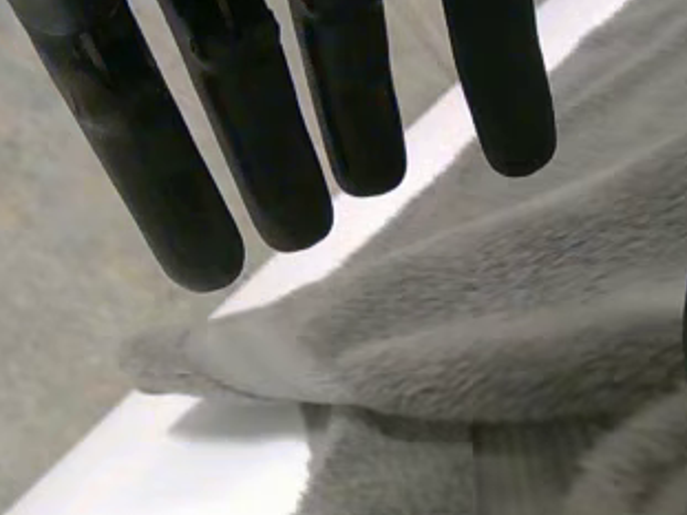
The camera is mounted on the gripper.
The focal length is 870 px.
> Given 40 inches, is the spot at pixel x=186, y=412 nearer the camera than that?
yes
> Let me know the depth of the spot at pixel x=43, y=87.
24 inches
> Say whether the spot at pixel x=405, y=3 is located less than 10 inches from the camera that shot this.
no
> What is the distance between the camera and the spot at pixel x=115, y=379?
25 inches
